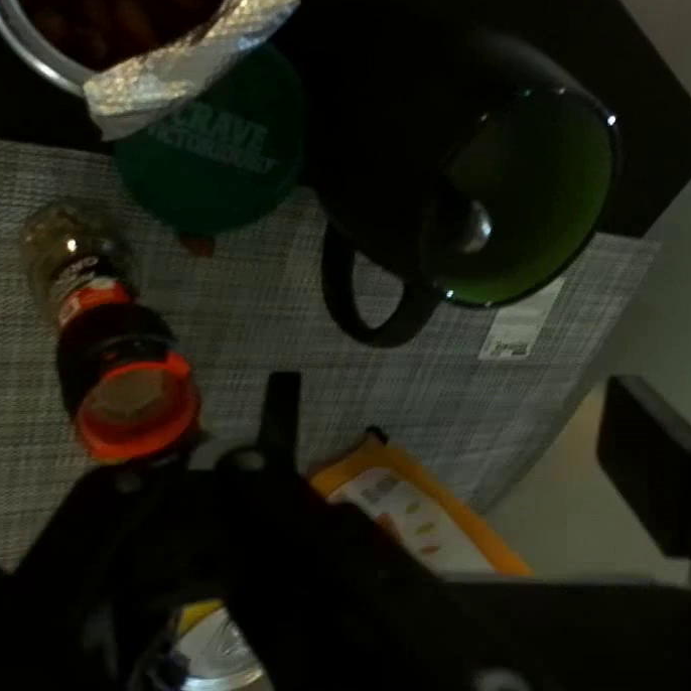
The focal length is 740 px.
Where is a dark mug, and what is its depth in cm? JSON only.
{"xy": [467, 158], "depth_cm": 24.5}
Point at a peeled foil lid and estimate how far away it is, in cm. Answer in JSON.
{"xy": [145, 88], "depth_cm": 22.8}
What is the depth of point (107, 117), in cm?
22.9
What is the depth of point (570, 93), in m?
0.24
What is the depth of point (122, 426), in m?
0.24
